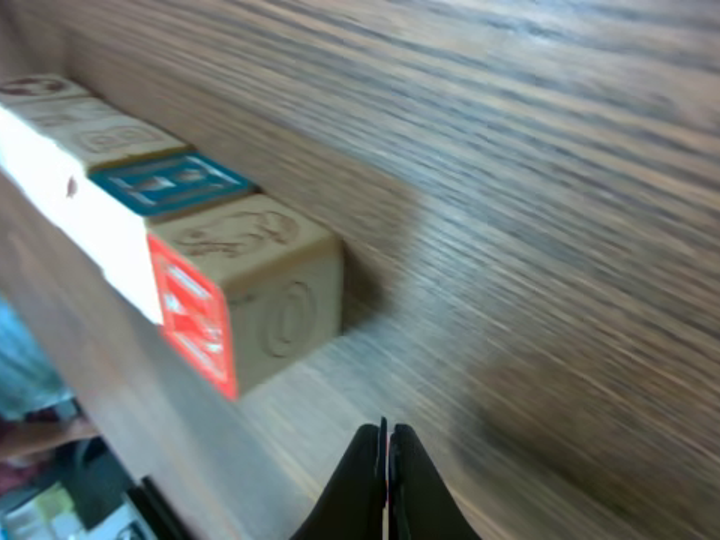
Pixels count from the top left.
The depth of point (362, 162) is 3.6 in.
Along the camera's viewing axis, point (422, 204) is 3.4 in out.
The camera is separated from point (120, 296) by 9.4 in.
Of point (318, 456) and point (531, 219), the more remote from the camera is point (318, 456).
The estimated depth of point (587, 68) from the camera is 2.3 in.
